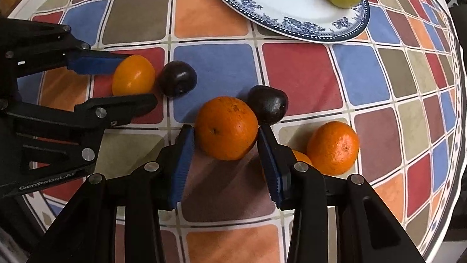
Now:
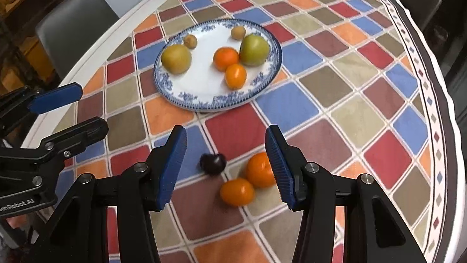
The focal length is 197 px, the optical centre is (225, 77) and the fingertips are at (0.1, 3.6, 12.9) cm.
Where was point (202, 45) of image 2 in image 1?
out of view
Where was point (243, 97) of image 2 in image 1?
[324, 34]
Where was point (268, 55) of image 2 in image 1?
[357, 2]
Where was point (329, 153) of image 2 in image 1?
[387, 152]
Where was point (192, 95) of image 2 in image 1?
[255, 2]
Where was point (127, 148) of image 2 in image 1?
[133, 46]
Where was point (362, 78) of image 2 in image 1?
[425, 85]
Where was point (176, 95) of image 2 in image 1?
out of view
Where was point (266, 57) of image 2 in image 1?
[354, 4]
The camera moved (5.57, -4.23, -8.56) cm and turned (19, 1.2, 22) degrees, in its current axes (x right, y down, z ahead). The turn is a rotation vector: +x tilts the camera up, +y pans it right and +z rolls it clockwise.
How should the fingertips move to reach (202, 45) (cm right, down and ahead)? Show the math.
In image 1: out of view, so can't triangulate
Estimated depth ≈ 37.0 cm
Right of the camera = (x - centre x) * depth / focal length = (202 - 225) * 37.0 / 197 = -4.3 cm
Down from the camera = (y - centre y) * depth / focal length = (45 - 77) * 37.0 / 197 = -6.0 cm
Offset = (right, down, depth) - fingertips = (-4.3, -6.0, 37.0) - (0.1, 3.6, 12.9) = (-4.4, -9.6, 24.1) cm
If I closed now, would that point be between the fingertips? no
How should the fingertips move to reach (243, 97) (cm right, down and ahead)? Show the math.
In image 1: (324, 34)
Lens distortion: too large to triangulate
Estimated depth ≈ 26.5 cm
Right of the camera = (x - centre x) * depth / focal length = (243 - 225) * 26.5 / 197 = 2.4 cm
Down from the camera = (y - centre y) * depth / focal length = (97 - 77) * 26.5 / 197 = 2.7 cm
Offset = (right, down, depth) - fingertips = (2.4, 2.7, 26.5) - (0.1, 3.6, 12.9) = (2.3, -0.9, 13.6) cm
If I closed now, would that point be between the fingertips? no
